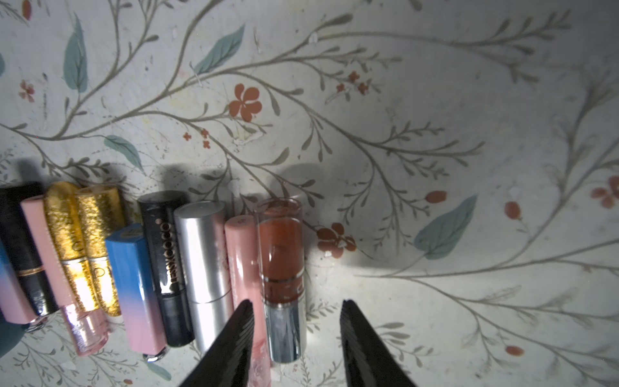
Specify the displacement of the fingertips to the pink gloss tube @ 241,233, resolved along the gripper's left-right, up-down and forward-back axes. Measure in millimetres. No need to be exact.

left 28 mm; up 25 mm; forward 20 mm

